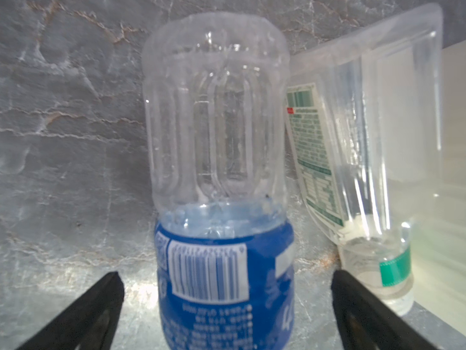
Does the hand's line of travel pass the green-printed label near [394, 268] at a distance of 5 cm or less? No
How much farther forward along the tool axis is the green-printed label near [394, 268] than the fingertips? About 2.3 cm
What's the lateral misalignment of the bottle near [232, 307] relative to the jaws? 0.4 cm right
